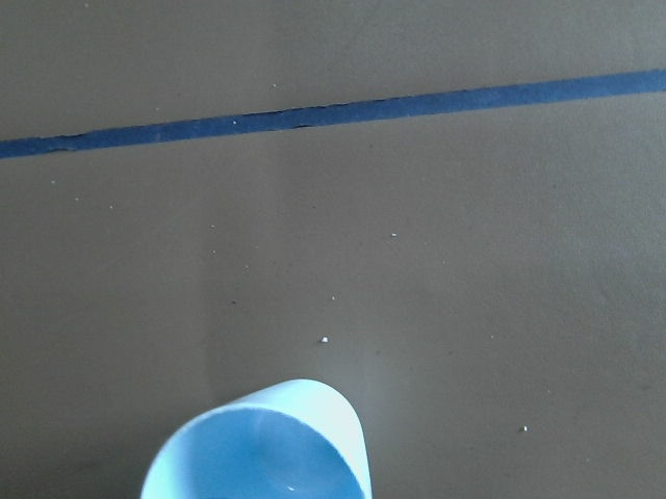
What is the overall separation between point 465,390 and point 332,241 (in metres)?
0.09

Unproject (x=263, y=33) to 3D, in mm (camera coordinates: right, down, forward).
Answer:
(-33, -102, 228)

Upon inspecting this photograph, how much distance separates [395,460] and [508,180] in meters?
0.14

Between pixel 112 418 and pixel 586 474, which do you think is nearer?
pixel 586 474

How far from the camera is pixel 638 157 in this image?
209 mm

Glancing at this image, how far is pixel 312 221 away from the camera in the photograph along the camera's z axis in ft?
0.74

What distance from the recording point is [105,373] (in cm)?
23.5

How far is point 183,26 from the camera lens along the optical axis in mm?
233

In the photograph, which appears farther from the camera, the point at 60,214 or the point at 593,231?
the point at 60,214

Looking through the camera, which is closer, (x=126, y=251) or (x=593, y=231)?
(x=593, y=231)

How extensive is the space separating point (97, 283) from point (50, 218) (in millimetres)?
41

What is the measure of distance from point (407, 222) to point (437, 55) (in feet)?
0.25

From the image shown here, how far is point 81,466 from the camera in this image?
0.23 metres

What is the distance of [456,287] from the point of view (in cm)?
21.6

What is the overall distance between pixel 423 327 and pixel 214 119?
0.14 m

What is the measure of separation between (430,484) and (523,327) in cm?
8.2

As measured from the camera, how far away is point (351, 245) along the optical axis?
222 millimetres

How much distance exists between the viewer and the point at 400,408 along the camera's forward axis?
0.22 metres

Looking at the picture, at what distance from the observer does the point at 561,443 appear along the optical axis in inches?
8.28

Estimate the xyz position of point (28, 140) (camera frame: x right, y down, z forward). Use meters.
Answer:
(-0.154, -0.054, 0.242)

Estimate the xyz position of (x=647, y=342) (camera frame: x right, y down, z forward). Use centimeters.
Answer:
(13.5, 4.1, 20.7)
